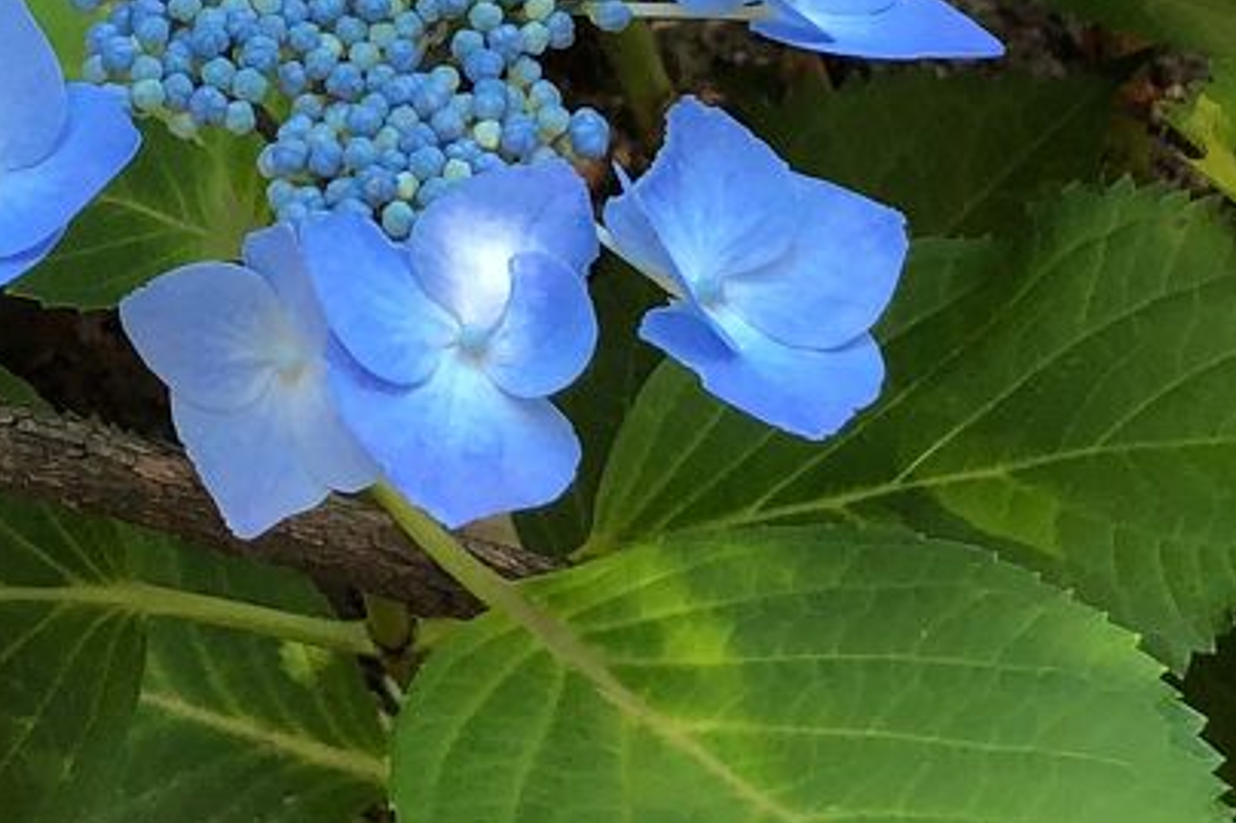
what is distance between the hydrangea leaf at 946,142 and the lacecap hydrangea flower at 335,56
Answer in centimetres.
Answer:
22.4
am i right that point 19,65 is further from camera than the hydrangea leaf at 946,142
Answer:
no
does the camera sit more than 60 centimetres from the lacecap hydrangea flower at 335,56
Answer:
no
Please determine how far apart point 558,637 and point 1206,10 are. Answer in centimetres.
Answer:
19.2
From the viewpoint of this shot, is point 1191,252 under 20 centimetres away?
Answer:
no
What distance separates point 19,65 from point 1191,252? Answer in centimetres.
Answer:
18.0
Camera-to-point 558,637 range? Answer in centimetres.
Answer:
38.7
